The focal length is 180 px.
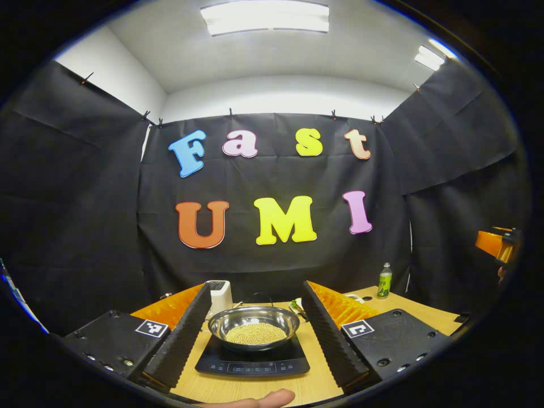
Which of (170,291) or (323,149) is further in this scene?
(323,149)

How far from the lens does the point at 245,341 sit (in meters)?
0.386

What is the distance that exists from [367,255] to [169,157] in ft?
5.215

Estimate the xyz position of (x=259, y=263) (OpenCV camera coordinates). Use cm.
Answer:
(-6.8, 39.5, 99.9)

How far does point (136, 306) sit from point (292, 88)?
3.037m

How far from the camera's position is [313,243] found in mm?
1060

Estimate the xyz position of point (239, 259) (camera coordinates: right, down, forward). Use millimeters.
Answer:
(-186, 368, 994)

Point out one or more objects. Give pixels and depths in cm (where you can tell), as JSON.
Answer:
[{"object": "steel pot", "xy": [254, 323], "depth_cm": 49.8}, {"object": "thin dark handle", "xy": [270, 299]}, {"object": "black induction cooktop", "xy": [253, 362]}, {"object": "white toaster", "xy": [219, 293], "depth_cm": 62.2}]

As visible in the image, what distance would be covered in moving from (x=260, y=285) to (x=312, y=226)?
20.09 inches

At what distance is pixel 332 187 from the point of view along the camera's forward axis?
119.7 centimetres

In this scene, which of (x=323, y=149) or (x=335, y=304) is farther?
(x=323, y=149)

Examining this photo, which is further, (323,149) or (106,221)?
(323,149)

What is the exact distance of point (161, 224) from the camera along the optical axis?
983 mm

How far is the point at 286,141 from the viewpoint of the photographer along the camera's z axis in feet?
4.137

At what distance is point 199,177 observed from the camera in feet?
3.654

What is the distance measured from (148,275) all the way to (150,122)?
1331 mm

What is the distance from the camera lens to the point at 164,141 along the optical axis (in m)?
1.137

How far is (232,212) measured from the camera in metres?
1.077
